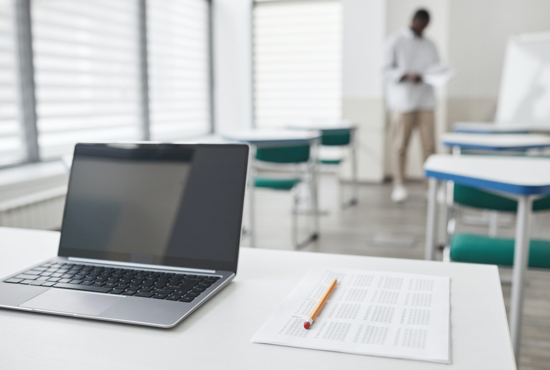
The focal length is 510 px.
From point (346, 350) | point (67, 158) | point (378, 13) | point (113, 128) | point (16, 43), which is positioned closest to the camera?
point (346, 350)

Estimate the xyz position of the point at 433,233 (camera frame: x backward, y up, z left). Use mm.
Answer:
(-2234, -211, -700)

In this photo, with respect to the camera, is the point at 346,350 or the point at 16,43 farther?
the point at 16,43

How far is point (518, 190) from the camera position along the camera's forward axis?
1.63 metres

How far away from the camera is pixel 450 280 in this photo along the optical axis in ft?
2.72

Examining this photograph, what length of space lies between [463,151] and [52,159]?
277 cm

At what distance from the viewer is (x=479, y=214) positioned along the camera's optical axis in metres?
4.62

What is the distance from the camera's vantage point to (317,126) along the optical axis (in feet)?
14.6

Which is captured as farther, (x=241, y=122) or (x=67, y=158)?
(x=241, y=122)

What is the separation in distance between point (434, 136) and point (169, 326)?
4991 millimetres

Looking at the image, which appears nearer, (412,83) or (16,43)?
(16,43)

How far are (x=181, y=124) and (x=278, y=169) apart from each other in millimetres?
1559

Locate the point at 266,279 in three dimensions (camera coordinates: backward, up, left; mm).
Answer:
(-850, -159, 15)

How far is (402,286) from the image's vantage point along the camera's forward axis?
0.80 meters

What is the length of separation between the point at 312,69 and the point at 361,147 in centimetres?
124

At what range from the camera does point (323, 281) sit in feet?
2.69

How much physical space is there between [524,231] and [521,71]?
14.8 feet

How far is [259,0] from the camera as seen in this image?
6691 mm

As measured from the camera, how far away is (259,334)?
2.10 ft

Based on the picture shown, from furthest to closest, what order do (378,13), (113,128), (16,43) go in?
(378,13) → (113,128) → (16,43)

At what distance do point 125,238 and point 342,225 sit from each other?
11.2 ft

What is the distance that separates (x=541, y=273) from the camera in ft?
9.84

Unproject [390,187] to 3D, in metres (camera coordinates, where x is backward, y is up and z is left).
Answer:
(-5.98, -0.03, -1.36)
